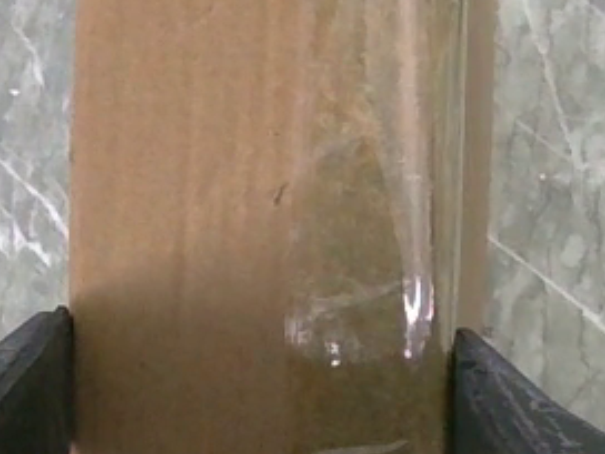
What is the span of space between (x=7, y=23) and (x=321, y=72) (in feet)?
0.879

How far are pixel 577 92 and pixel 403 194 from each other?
0.616ft

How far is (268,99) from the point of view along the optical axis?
5.47 inches

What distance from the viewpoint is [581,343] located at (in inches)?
11.89

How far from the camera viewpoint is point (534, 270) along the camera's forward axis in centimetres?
30.7

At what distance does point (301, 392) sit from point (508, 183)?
19.2 cm

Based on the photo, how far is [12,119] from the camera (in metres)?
0.370

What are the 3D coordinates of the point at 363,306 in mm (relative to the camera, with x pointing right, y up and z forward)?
(9, -11, 134)

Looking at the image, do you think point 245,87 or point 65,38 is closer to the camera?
point 245,87

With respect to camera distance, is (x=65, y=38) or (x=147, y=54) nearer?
(x=147, y=54)

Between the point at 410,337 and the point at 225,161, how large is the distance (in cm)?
3.7

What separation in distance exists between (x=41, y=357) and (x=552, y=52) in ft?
0.746

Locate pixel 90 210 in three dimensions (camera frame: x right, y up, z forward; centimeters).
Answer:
(-3.3, 0.3, 14.8)

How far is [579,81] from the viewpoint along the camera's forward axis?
0.304 meters

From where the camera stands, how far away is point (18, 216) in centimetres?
36.8

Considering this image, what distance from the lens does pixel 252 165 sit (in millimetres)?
139

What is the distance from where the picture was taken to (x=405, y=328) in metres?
0.134

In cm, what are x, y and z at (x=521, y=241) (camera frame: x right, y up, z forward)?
(7.0, -0.5, 30.8)

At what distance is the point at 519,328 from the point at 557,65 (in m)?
0.085

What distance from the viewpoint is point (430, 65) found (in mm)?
139
